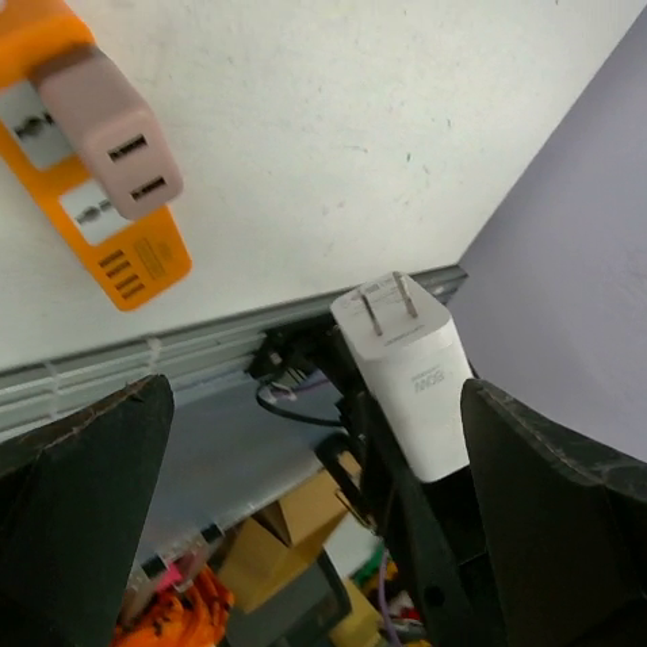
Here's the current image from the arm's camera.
<question>If a vertical line swept across the image from right to left, which would it hit last: the beige plug or the white charger?</question>
<answer>the beige plug</answer>
<question>Suppose a tracker confused the two and placed the beige plug at the white charger's location. In the image, is its error toward the left or right?</question>
<answer>right</answer>
